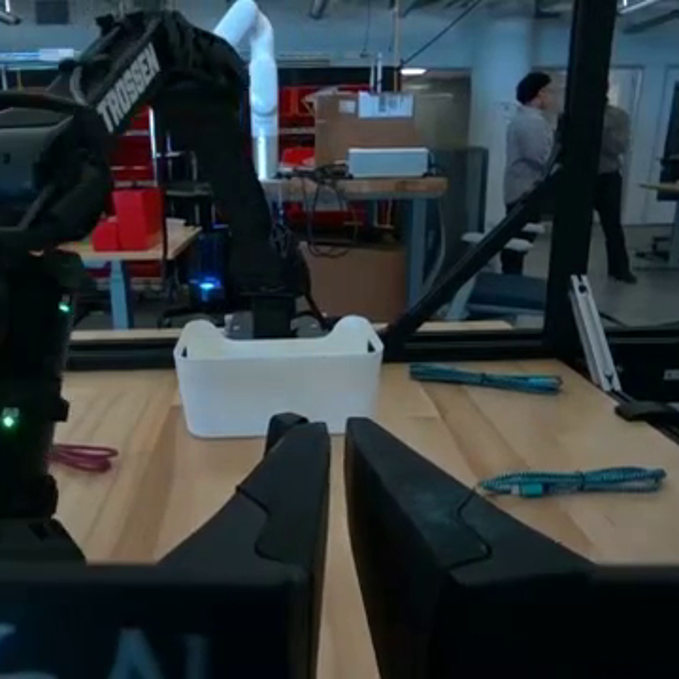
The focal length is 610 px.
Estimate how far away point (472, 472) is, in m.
0.51
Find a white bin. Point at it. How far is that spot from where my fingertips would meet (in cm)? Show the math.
Where the fingertips would meet: at (346, 453), depth ≈ 11.0 cm
White bin: at (249, 380), depth ≈ 54.9 cm
Ahead = object depth − fingertip depth = 54.9 − 11.0 = 43.9 cm
Right of the fingertips ≈ -4.6 cm
Down from the fingertips ≈ 1.1 cm
Distance = √(ahead² + right² + down²) = √(43.9² + (-4.6)² + 1.1²) = 44.2 cm
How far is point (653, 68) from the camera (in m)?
4.77
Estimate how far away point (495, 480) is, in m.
0.49
